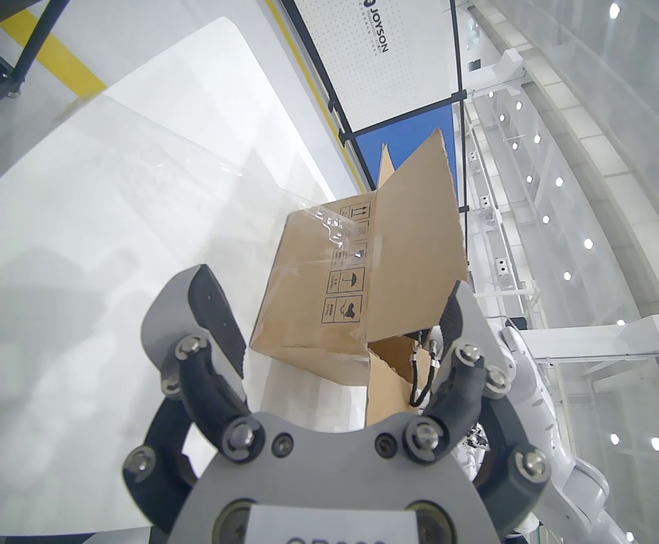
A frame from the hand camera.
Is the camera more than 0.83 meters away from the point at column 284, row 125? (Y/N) N
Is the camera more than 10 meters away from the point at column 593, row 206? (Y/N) N
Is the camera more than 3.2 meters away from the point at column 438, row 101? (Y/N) N
